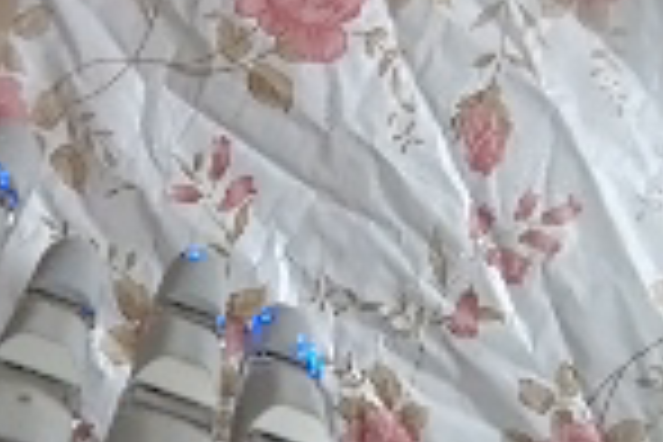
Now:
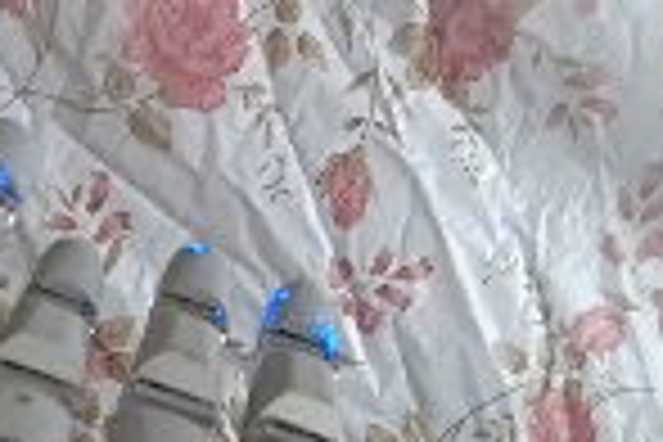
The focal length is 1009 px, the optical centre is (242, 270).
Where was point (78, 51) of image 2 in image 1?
[189, 12]
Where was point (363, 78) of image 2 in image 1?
[492, 11]
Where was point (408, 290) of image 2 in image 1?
[555, 234]
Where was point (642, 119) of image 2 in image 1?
out of view
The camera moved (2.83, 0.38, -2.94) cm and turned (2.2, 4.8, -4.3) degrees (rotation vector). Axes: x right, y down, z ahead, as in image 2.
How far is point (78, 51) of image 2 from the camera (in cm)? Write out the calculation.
Match in image 1: (189, 12)
Lens distortion: small, but non-square pixels can throw off triangulation
Depth ≈ 58.8 cm
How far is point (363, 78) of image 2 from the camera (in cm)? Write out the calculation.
Match in image 1: (492, 11)
Lens distortion: small, but non-square pixels can throw off triangulation
Depth ≈ 62.0 cm
